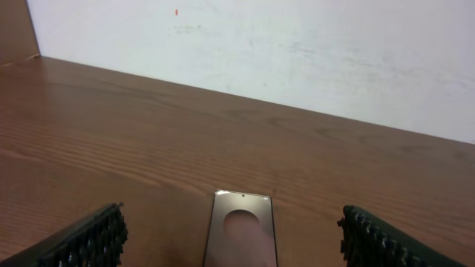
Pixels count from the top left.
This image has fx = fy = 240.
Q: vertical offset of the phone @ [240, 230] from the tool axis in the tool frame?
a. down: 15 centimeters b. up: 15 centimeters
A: a. down: 15 centimeters
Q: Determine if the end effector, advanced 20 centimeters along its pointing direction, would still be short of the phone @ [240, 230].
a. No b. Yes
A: a. No
